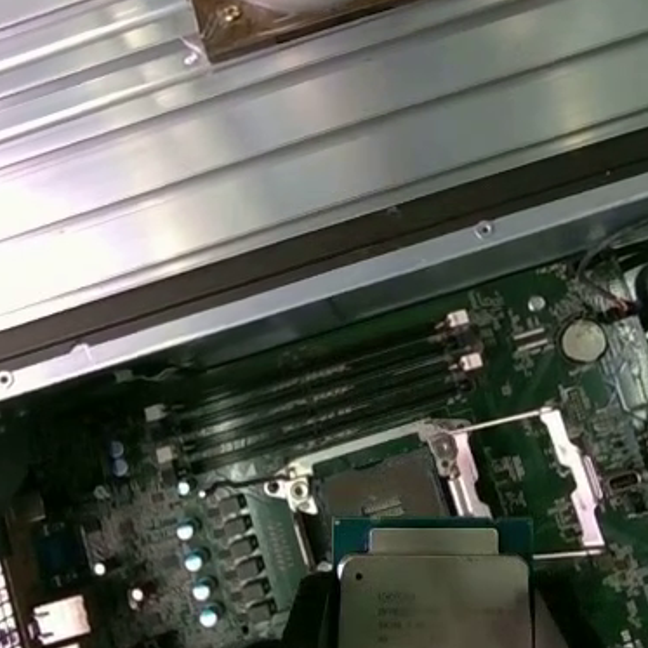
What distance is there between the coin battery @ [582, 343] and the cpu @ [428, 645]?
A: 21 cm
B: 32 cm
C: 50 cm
A

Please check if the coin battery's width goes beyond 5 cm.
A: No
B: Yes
A

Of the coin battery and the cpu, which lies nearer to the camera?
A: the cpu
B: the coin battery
A

